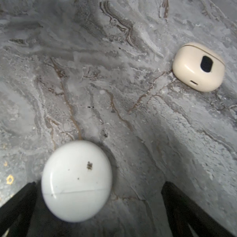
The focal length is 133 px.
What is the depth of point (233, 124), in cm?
14.8
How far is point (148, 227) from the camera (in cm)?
10.4
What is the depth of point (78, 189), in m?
0.085
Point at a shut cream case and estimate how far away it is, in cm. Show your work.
Position in the image: (198, 66)
Edges: (188, 85), (210, 49)
Span in pixels = sqrt((210 - 188)^2 + (85 - 49)^2) = 42 px
Physical span: about 4.3 cm
Distance = focal length * physical span / span in pixels = 133 * 4.3 / 42 = 13.6 cm
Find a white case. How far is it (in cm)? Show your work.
Position in the image: (76, 180)
Edges: (47, 160), (106, 202)
Span in pixels = sqrt((106 - 47)^2 + (202 - 160)^2) = 72 px
Physical span: about 4.8 cm
Distance = focal length * physical span / span in pixels = 133 * 4.8 / 72 = 8.9 cm
